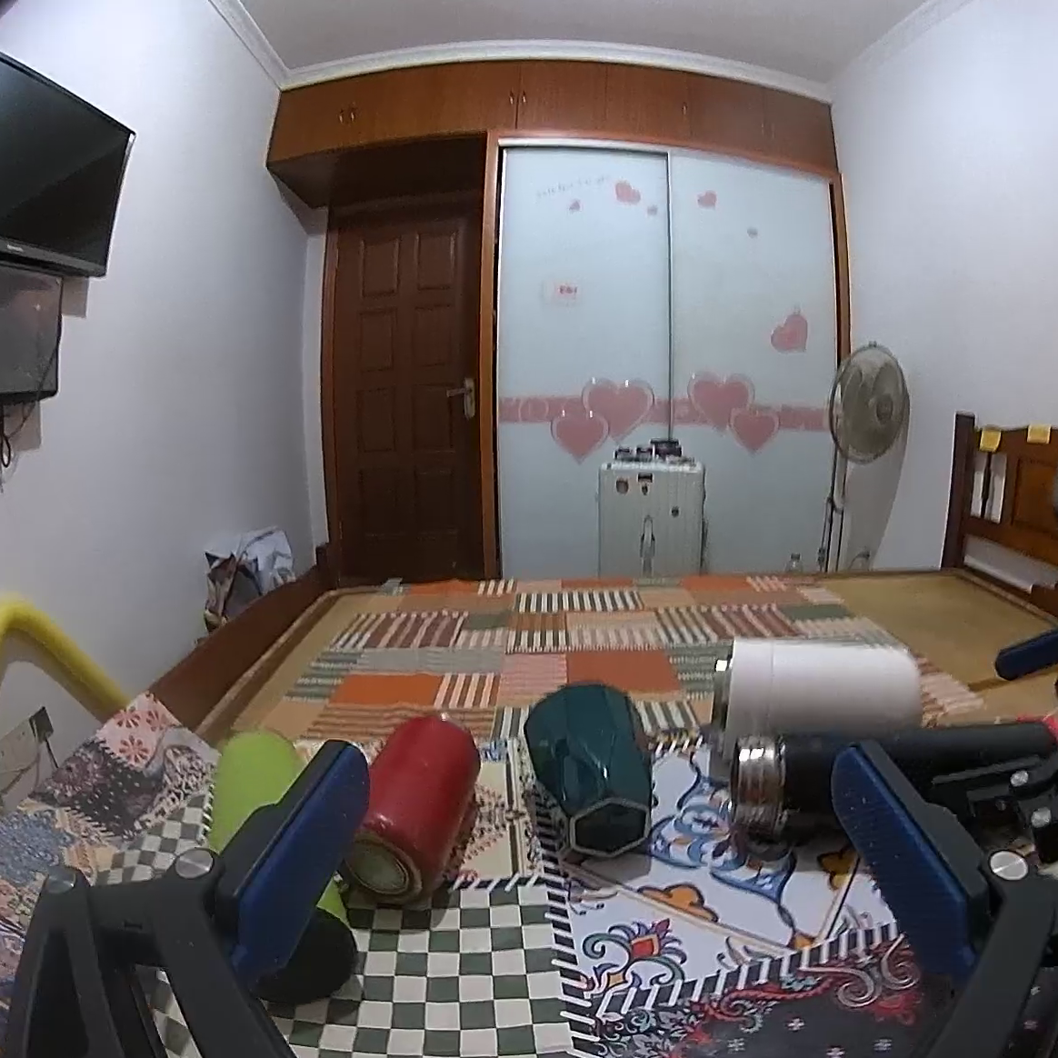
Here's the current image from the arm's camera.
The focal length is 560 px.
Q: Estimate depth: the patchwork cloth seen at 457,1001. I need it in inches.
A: 7.1 in
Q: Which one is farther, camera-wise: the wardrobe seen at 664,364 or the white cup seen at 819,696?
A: the wardrobe
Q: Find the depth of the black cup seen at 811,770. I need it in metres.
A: 0.259 m
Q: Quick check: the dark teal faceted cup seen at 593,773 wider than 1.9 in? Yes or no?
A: yes
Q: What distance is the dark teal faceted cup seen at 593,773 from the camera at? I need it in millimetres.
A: 271 mm
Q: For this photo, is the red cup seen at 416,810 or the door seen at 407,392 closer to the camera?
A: the red cup
